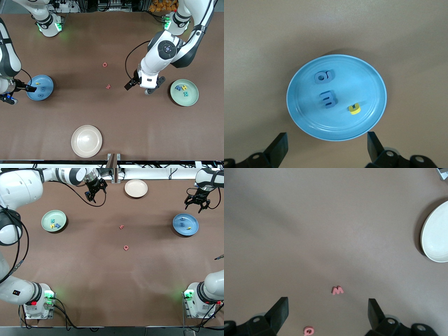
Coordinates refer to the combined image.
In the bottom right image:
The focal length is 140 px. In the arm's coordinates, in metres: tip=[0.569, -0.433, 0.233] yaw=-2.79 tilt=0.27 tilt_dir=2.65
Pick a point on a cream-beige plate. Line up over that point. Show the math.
Cream-beige plate: at (436, 234)
Going straight down, the gripper lands at: (318, 252)
Gap right in the picture ≈ 0.381 m
Gap up in the picture ≈ 0.033 m
Picture right, in the arm's axes = (cos(yaw), sin(yaw)) = (cos(-2.79), sin(-2.79)) = (-0.939, -0.344)
Picture up, in the arm's axes = (-sin(yaw), cos(yaw)) = (0.344, -0.939)
Move = gap right · picture right + gap up · picture up = 0.381 · (-0.939, -0.344) + 0.033 · (0.344, -0.939) = (-0.346, -0.162) m
New position = tip + move = (0.569, -0.433) + (-0.346, -0.162) = (0.223, -0.595) m
Length of the move = √((-0.346)² + (-0.162)²) = 0.382 m
Lined up before the move (within 0.02 m)? 0.382 ≥ 0.02, so no
